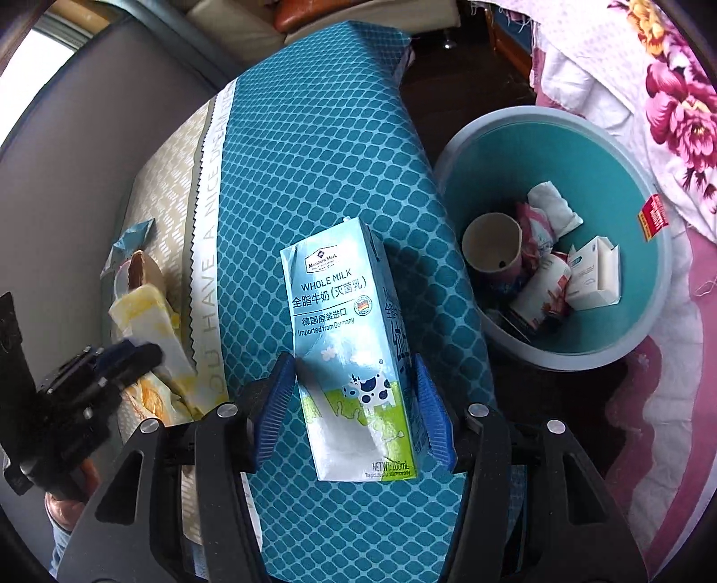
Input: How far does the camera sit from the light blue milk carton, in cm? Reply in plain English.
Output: Estimated at 11.6cm.
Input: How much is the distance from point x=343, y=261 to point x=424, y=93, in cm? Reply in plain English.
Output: ~95.7cm
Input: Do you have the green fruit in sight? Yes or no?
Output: no
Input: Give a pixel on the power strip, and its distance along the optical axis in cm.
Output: I'd need a view that shows the power strip, and this one doesn't.
